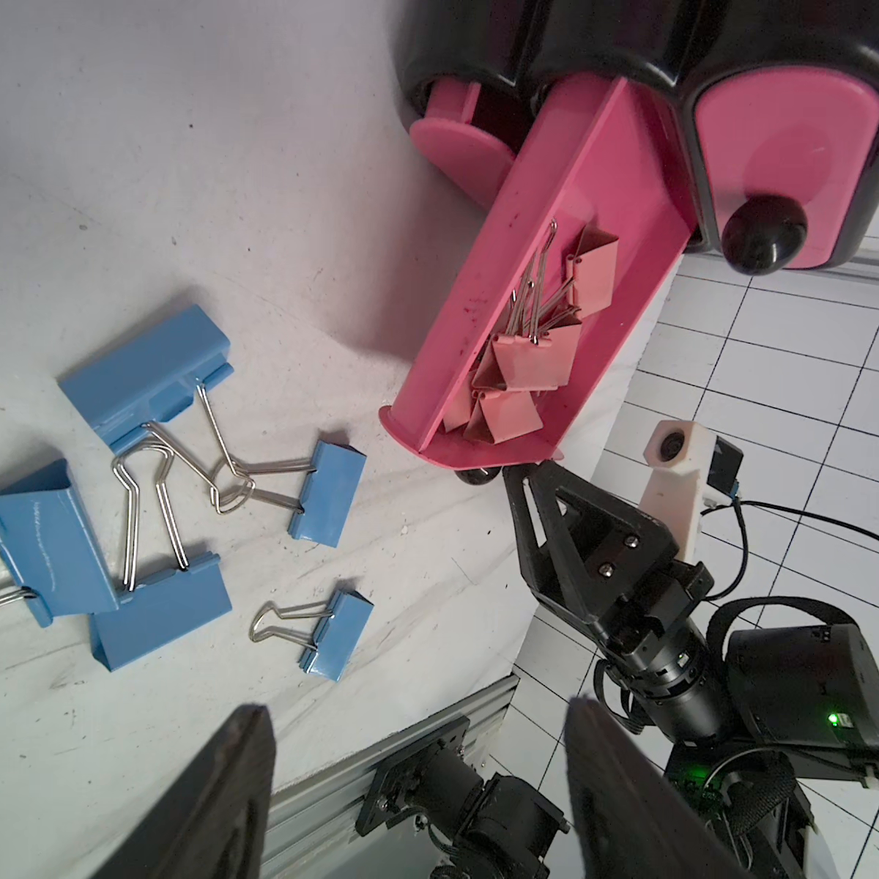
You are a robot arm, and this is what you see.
Operator: Relative to the small blue clip @ (31,517), is a leftward gripper move in the camera view a move away from or toward it? Answer in JSON.
Robot: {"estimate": "toward"}
Operator: If this photo were cut into a left photo and a right photo, which one, left or right, would the boxy blue clip @ (139,382) mostly be missing from? Answer in JSON.
Robot: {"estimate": "right"}
Operator: Where, right or left, would the boxy blue clip @ (139,382) be in a top-bottom flipped copy of the picture? Answer in JSON.
Robot: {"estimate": "left"}
